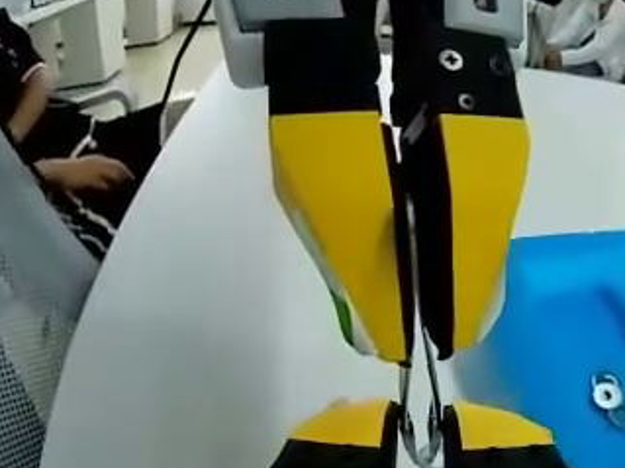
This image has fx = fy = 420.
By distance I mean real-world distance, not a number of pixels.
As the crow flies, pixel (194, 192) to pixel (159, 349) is 15.4 centimeters.
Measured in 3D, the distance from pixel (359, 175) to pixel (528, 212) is 29.2 centimeters.
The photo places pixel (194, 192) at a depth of 34.4 centimeters.
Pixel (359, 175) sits 7.2 centimeters from the camera.
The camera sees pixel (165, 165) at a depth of 38.2 centimeters.
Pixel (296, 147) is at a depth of 7.2 centimeters.
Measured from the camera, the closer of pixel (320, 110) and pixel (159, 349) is pixel (320, 110).
